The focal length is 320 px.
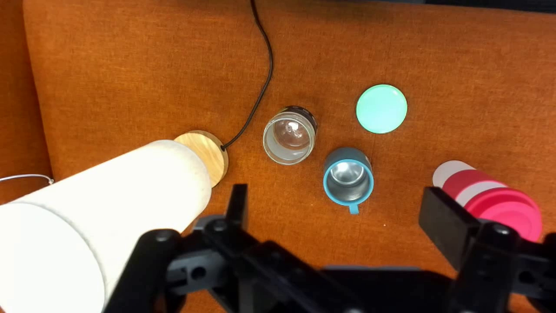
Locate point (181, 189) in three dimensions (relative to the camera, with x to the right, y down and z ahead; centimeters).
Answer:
(-13.8, 4.5, 45.4)

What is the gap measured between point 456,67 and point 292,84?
280 mm

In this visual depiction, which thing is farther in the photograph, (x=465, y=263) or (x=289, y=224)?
(x=289, y=224)

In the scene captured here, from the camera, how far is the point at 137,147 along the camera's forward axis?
0.700 m

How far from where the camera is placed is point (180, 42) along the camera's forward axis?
616mm

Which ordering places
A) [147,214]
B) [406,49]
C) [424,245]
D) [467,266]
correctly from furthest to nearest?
1. [424,245]
2. [406,49]
3. [147,214]
4. [467,266]

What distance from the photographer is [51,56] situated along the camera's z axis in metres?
0.682

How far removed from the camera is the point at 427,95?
21.80 inches

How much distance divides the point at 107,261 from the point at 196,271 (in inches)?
9.70

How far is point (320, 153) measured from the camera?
61.7 centimetres

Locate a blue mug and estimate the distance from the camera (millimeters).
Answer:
(348,195), 553 millimeters

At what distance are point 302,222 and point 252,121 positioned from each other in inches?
9.27

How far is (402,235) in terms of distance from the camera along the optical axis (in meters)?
0.636

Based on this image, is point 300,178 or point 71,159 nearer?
point 300,178

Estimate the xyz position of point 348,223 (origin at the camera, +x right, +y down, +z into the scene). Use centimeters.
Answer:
(14.4, 13.4, 65.1)

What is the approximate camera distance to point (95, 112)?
0.699m

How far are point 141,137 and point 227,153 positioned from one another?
19.5 centimetres

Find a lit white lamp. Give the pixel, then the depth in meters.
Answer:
[130,204], 0.361 meters

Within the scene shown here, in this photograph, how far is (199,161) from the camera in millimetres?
517
